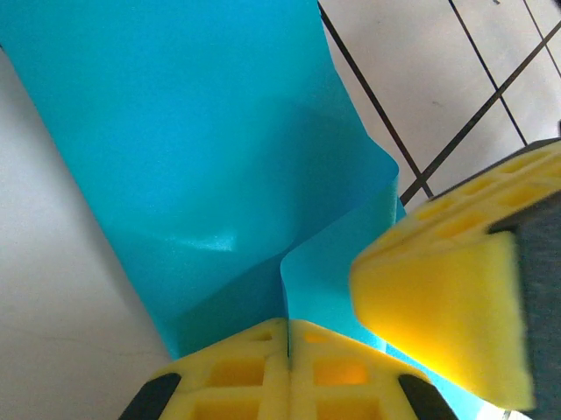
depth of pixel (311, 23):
0.13 meters
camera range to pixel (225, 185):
0.09 meters
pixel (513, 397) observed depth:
0.06 meters
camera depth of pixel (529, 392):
0.06 meters
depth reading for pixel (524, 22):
0.24 meters
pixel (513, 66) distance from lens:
0.21 meters
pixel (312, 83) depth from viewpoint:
0.12 meters
